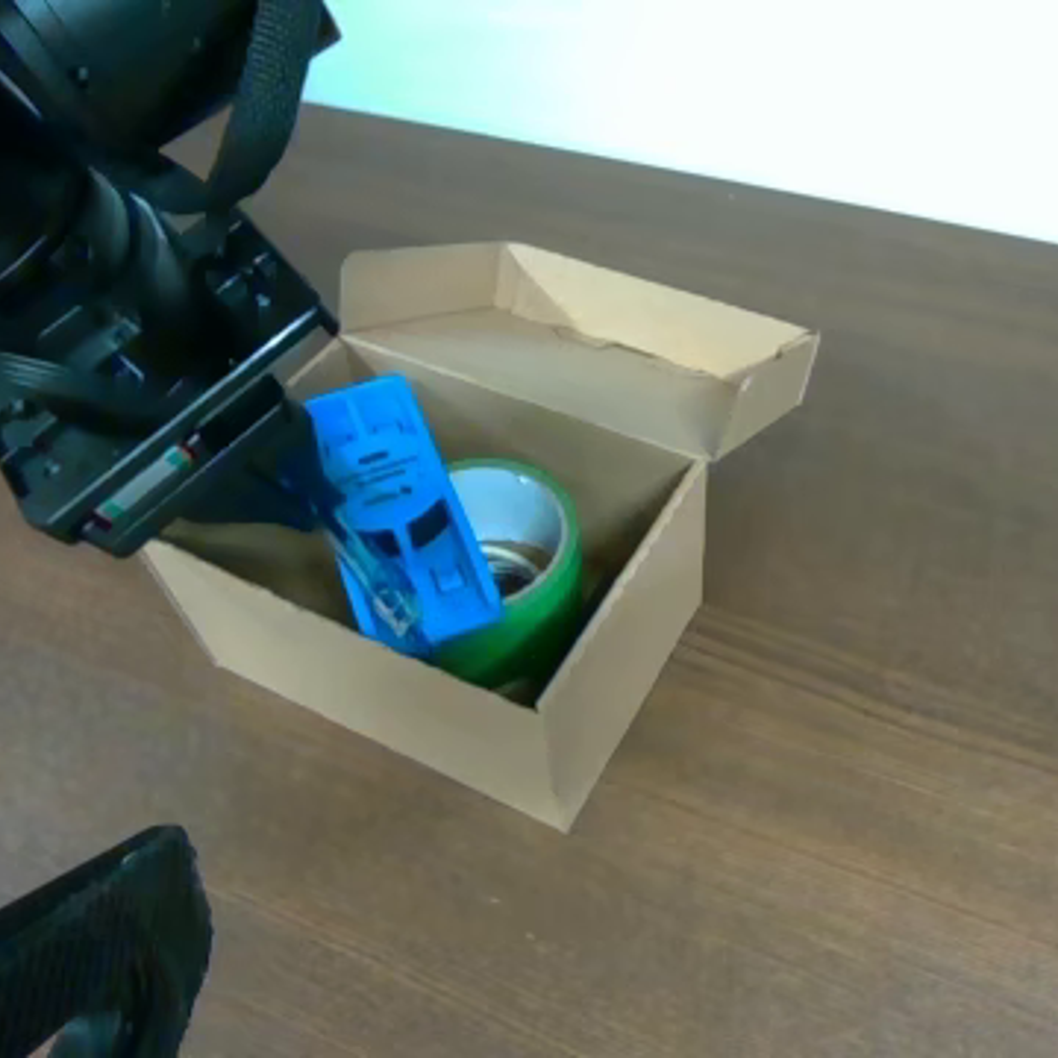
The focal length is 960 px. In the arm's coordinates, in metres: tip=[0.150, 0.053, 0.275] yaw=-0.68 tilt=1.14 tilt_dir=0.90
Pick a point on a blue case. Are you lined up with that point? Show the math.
Blue case: at (418, 577)
Spot straight below the gripper: below the image
Gap right in the image ~ -0.099 m
Gap up in the image ~ 0.190 m
Image right, in the arm's axes = (cos(yaw), sin(yaw)) = (cos(-0.68), sin(-0.68)) = (0.778, -0.629)
Image up, in the arm's axes = (-sin(yaw), cos(yaw)) = (0.629, 0.778)
Move = gap right * image right + gap up * image up = -0.099 * (0.778, -0.629) + 0.190 * (0.629, 0.778) = (0.042, 0.210) m
Target = tip + move = (0.150, 0.053) + (0.042, 0.210) = (0.192, 0.263) m
Length of the move = sqrt(0.042**2 + 0.210**2) = 0.214 m
Lined up (within 0.02 m)? 0.214 >= 0.02, so no
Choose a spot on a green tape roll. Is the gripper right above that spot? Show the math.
Green tape roll: at (521, 512)
Spot straight below the gripper: below the image
Gap right in the image ~ -0.069 m
Gap up in the image ~ 0.249 m
Image right, in the arm's axes = (cos(yaw), sin(yaw)) = (cos(-0.68), sin(-0.68)) = (0.778, -0.629)
Image up, in the arm's axes = (-sin(yaw), cos(yaw)) = (0.629, 0.778)
Move = gap right * image right + gap up * image up = -0.069 * (0.778, -0.629) + 0.249 * (0.629, 0.778) = (0.103, 0.237) m
Target = tip + move = (0.150, 0.053) + (0.103, 0.237) = (0.253, 0.290) m
Length of the move = sqrt(0.103**2 + 0.237**2) = 0.258 m
Lined up (within 0.02 m)? 0.258 >= 0.02, so no
